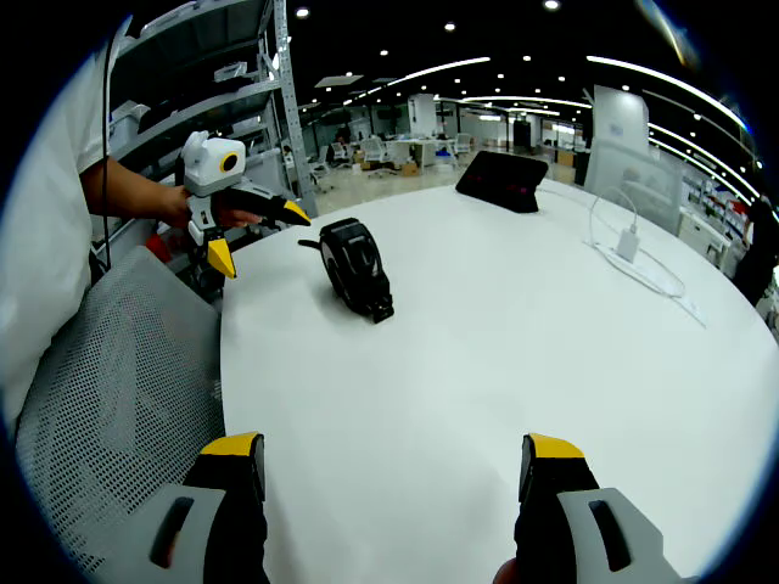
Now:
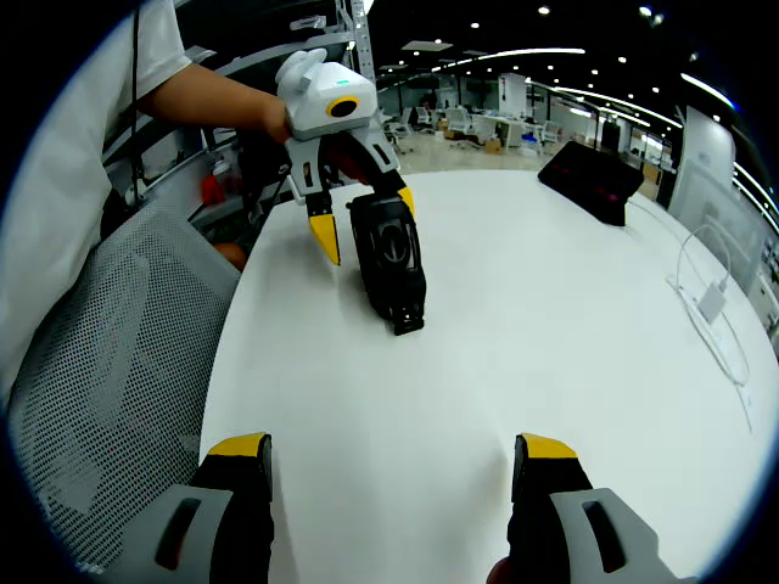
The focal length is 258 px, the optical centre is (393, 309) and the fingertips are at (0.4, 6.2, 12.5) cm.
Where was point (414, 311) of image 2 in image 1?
[384, 302]
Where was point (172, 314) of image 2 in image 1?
[167, 351]
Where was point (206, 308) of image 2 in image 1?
[195, 345]
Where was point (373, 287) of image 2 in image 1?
[350, 291]
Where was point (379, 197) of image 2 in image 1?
[344, 222]
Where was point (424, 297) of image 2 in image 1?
[389, 292]
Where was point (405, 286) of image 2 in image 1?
[375, 284]
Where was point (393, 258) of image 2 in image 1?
[365, 263]
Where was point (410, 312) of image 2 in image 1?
[382, 303]
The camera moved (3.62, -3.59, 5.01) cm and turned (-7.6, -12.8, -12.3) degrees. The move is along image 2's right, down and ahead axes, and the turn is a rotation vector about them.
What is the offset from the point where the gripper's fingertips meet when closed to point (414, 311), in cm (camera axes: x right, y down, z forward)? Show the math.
In image 1: (384, 302)
Lens distortion: small
Corrected for the turn = (384, 302) rotated by (7.6, 12.8, 12.3) degrees = (448, 272)
Shift in y = 272 - 311 = -39 px
Pixels from centre = 272 - 309 = -37 px
Depth = (focal length * move down - pixels from centre * move ahead) / shift = (258 * (-3.59) - (-37) * 5.01) / (-39) = (-926.22 - (-185.37)) / (-39) = -740.85 / (-39) = 19.0 cm
Right of the camera = (x - centre x) * depth / focal length = (414 - 393) * 19.0 / 258 = 1.5 cm
Down from the camera = (y - centre y) * depth / focal length = (311 - 309) * 19.0 / 258 = 0.1 cm
From the fingertips = (right, down, depth) - fingertips = (1.5, 0.1, 19.0) - (0.4, 6.2, 12.5) = (1.1, -6.1, 6.5) cm
Between the fingers? no
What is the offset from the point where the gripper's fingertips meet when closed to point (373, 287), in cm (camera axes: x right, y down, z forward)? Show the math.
In image 1: (350, 291)
Lens distortion: small
Corrected for the turn = (350, 291) rotated by (7.6, 12.8, 12.3) degrees = (416, 254)
Shift in x = 416 - 373 = 43 px
Pixels from centre = 416 - 393 = 23 px
Depth = (focal length * move right - pixels from centre * move ahead) / shift = (258 * 3.62 - 23 * 5.01) / 43 = (933.96 - 115.23) / 43 = 818.73 / 43 = 19.0 cm
Right of the camera = (x - centre x) * depth / focal length = (373 - 393) * 19.0 / 258 = -1.5 cm
Down from the camera = (y - centre y) * depth / focal length = (287 - 309) * 19.0 / 258 = -1.6 cm
From the fingertips = (right, down, depth) - fingertips = (-1.5, -1.6, 19.0) - (0.4, 6.2, 12.5) = (-1.9, -7.8, 6.5) cm
Between the fingers? no
